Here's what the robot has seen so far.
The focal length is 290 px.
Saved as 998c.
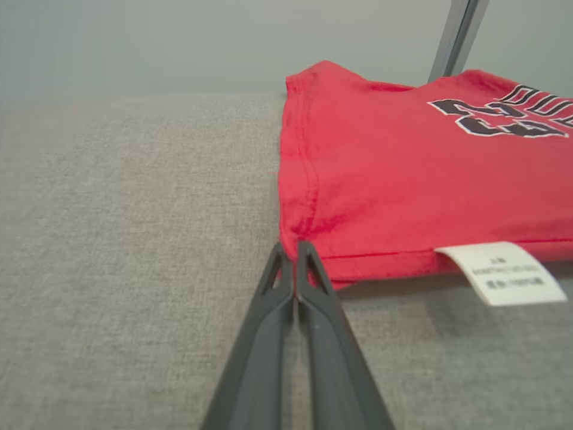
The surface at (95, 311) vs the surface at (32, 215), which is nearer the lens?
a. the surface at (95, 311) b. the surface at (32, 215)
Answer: a
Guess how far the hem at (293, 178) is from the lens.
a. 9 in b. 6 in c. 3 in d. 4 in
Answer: b
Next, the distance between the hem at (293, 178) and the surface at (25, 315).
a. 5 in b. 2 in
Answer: a
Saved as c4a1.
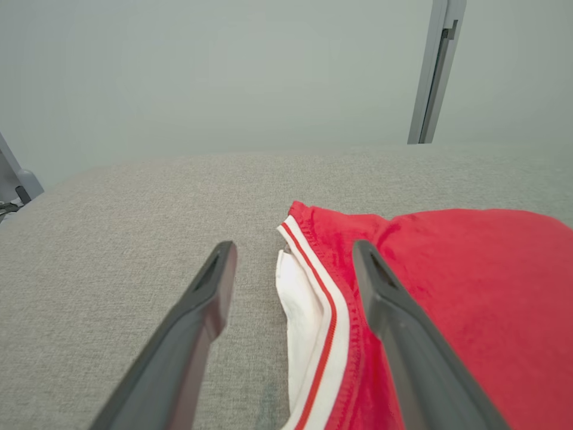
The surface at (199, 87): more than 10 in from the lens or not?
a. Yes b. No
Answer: a
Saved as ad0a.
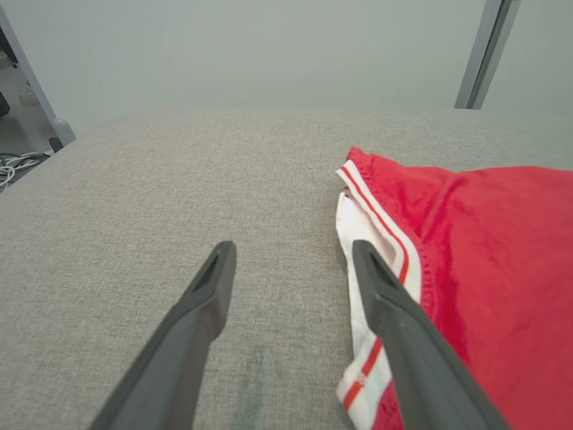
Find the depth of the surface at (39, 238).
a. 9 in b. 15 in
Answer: a
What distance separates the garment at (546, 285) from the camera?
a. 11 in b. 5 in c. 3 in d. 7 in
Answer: b
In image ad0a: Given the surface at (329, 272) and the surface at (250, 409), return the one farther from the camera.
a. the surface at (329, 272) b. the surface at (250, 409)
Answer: a
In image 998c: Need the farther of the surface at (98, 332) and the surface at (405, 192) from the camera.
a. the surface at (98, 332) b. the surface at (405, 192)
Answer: b
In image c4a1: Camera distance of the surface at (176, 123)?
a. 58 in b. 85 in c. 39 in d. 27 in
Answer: d
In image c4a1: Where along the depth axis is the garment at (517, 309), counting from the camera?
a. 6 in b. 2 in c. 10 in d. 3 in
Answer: a
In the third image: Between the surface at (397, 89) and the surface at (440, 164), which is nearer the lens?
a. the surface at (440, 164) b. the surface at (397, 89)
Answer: a
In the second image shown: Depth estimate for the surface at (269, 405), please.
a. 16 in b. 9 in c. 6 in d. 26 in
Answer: c
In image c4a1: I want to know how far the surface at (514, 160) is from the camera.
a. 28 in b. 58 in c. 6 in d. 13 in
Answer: d
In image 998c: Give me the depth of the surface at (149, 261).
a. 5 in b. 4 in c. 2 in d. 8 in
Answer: a
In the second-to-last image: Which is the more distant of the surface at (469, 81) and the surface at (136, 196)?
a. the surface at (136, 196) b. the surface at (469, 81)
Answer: b
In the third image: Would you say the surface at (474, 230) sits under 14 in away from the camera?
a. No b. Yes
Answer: b
